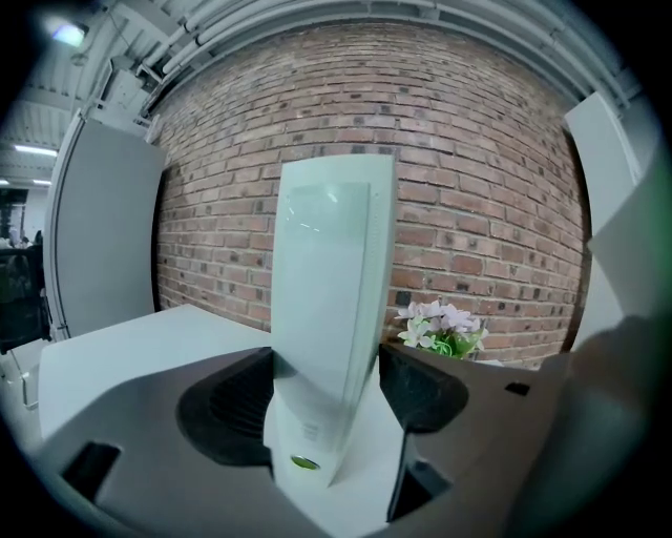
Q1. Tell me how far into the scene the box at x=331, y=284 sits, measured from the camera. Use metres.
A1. around 0.069 metres

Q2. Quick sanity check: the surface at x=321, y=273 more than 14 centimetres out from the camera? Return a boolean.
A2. false

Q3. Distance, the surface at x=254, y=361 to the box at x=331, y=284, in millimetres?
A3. around 54 millimetres

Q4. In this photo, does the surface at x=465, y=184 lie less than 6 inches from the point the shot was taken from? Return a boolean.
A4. false

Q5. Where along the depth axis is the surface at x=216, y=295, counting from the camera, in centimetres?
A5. around 53.6 centimetres

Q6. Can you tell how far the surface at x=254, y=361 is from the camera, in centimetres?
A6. around 6.6 centimetres

